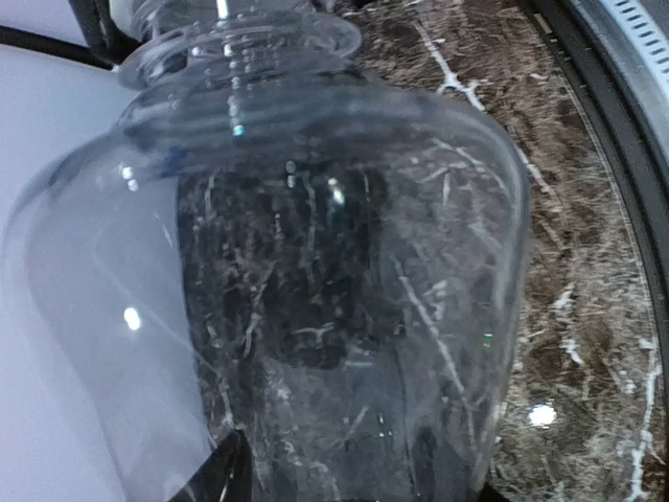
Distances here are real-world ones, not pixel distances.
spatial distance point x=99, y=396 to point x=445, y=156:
40 cm
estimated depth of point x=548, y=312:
28 cm
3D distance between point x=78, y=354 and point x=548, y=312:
47 cm
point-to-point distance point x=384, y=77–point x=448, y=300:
29 cm
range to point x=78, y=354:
31 cm
